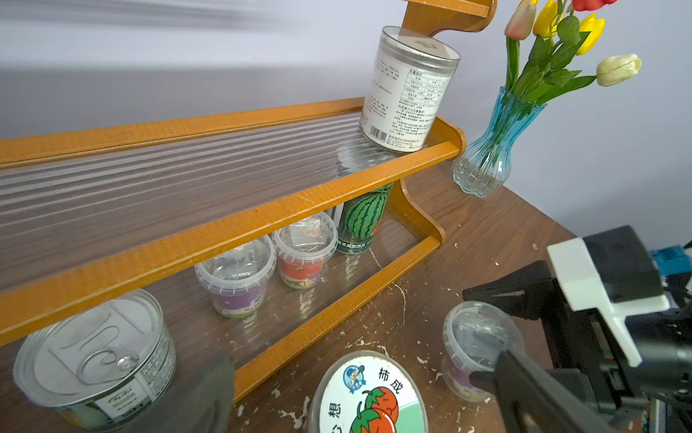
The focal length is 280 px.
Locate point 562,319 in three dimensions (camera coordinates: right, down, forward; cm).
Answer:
(17.0, 7.5, 20.9)

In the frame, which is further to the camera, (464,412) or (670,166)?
(670,166)

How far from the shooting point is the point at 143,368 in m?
0.199

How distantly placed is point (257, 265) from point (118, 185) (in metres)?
0.118

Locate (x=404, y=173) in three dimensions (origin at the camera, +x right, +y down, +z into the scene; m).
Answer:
(0.062, -0.042, 0.285)

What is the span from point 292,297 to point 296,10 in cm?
47.4

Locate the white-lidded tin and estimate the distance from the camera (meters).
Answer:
(407,92), 0.267 meters

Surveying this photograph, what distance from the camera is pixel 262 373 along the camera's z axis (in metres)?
0.257

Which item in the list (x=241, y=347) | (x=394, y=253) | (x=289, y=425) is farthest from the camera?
(x=394, y=253)

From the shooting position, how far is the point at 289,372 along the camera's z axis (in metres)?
0.284

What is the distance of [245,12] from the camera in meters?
0.455

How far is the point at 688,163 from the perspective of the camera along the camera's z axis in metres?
0.438

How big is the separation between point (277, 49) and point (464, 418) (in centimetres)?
60.0

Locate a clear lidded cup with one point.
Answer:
(476,340)

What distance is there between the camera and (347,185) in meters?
0.245

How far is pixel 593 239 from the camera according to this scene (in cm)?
17.2

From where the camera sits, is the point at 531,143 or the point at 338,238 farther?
the point at 531,143

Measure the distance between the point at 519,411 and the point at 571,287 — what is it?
10.8 cm

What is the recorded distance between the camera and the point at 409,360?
1.035 ft
